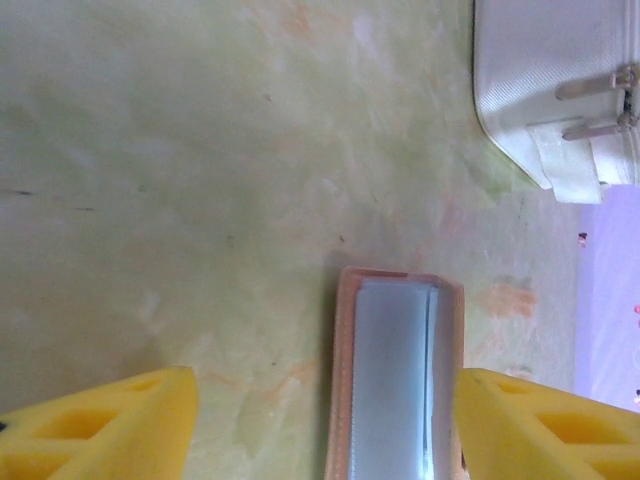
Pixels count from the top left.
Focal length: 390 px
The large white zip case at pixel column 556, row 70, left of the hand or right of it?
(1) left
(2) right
2
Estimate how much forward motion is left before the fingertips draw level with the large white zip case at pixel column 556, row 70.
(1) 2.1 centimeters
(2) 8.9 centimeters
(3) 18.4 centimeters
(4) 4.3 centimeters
3
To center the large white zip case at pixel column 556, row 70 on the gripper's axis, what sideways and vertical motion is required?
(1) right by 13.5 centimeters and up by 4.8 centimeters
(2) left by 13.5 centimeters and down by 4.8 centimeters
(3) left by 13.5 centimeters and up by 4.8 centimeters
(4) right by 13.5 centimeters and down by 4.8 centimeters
1
